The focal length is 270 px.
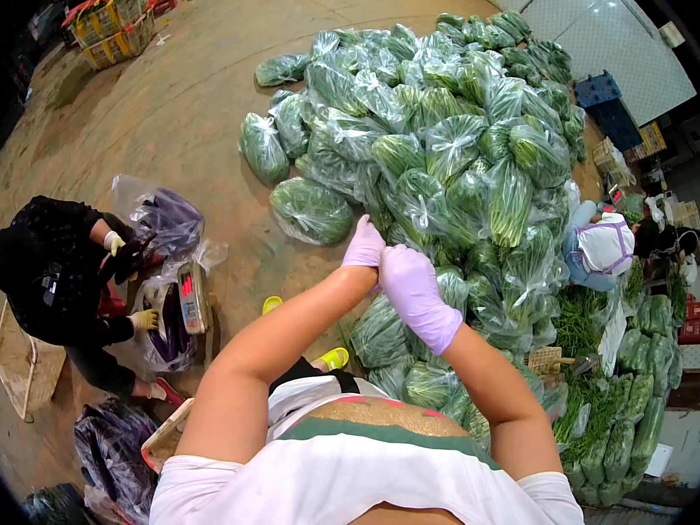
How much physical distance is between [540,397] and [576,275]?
0.86 m

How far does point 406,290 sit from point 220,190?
1.15 metres

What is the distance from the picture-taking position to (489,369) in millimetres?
273

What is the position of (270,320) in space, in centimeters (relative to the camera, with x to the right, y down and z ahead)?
(-9.0, 6.5, 28.9)

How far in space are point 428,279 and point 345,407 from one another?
184 mm

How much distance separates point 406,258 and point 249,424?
256 mm

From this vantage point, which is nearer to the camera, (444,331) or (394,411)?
(394,411)

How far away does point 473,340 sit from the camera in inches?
11.46

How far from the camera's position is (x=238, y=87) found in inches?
52.12

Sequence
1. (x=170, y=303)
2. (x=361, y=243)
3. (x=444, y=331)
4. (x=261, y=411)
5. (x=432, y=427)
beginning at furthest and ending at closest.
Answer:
(x=170, y=303) → (x=361, y=243) → (x=444, y=331) → (x=261, y=411) → (x=432, y=427)

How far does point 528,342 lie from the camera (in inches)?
39.51

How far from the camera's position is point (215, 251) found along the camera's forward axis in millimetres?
1082

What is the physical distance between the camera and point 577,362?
920 mm

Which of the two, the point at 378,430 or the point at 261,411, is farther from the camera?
the point at 261,411

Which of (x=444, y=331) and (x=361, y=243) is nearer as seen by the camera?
(x=444, y=331)

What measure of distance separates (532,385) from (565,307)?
852 millimetres

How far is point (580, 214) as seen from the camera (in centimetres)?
128.5

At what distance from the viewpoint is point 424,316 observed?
31.8cm

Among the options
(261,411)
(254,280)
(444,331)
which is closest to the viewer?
(261,411)

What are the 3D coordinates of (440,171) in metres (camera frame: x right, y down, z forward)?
(0.350, -0.354, 0.960)

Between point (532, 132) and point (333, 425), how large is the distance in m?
1.26

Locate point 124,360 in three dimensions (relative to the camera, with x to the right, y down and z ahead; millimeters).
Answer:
(-929, 395, 750)

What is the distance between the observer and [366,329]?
107.6 cm
